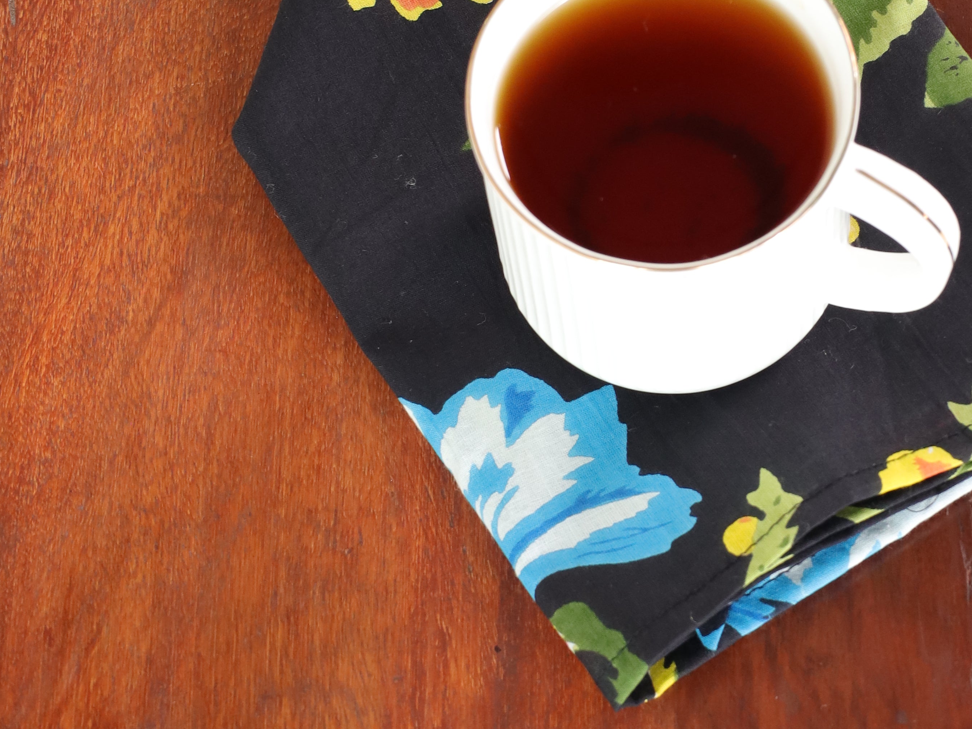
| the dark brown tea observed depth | 19.7 inches |
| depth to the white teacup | 18.4 inches |
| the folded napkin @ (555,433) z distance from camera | 20.2 inches |
